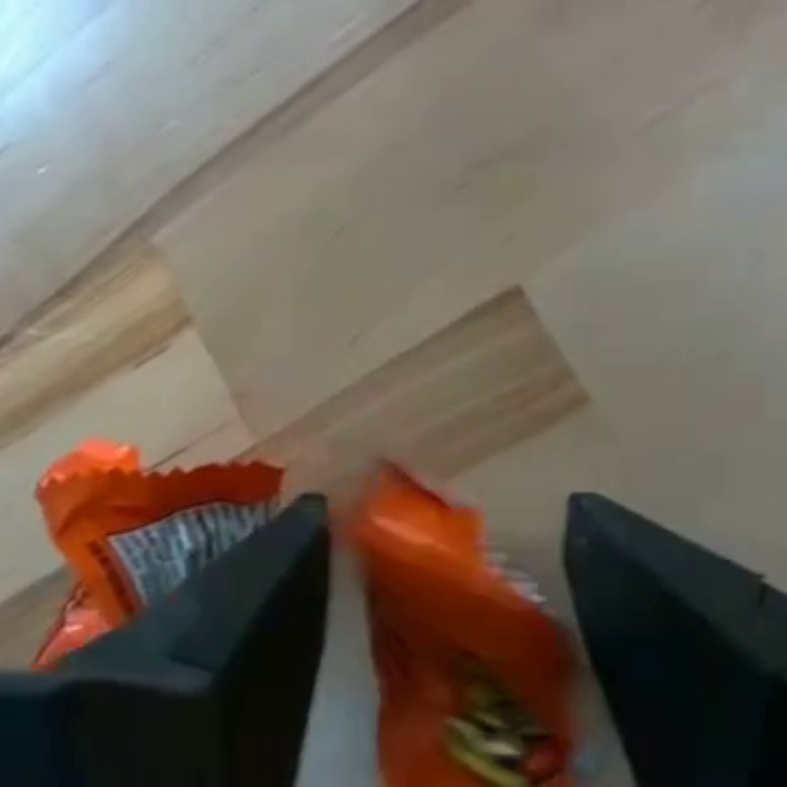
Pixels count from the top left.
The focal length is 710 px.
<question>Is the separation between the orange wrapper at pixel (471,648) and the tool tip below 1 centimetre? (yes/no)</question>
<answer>no</answer>
